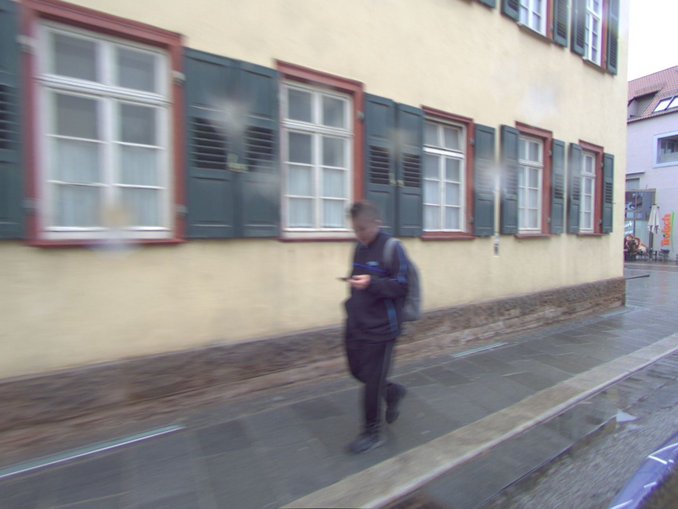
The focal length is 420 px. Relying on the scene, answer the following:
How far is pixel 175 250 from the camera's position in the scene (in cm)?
338

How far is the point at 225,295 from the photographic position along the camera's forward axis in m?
3.64

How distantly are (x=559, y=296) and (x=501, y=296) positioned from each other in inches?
65.9

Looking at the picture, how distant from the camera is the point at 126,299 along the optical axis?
10.3 feet

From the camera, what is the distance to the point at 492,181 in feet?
19.7

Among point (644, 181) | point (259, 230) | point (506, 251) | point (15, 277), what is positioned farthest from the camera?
point (644, 181)

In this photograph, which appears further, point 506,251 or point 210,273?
point 506,251

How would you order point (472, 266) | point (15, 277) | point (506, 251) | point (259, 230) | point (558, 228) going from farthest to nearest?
point (558, 228) → point (506, 251) → point (472, 266) → point (259, 230) → point (15, 277)

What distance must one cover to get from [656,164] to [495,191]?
37241mm

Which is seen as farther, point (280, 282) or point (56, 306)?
point (280, 282)

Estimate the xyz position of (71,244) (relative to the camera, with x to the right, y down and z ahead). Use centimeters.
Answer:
(-188, -7, 290)

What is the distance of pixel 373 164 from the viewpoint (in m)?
4.62

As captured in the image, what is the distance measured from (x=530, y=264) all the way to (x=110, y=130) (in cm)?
613

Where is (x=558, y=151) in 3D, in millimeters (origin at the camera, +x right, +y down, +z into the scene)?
(3687, -1674, 7191)

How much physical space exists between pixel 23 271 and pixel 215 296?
4.47 feet

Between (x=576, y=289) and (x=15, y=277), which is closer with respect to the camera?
(x=15, y=277)

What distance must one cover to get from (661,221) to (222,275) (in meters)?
37.9

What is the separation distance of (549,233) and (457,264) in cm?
242

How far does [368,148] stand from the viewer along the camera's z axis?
4.58 meters

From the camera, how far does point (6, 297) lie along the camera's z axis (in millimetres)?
2688

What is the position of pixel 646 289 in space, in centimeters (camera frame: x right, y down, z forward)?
(873, 96, 1226)

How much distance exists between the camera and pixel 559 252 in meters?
7.38

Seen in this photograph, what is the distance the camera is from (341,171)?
463 cm
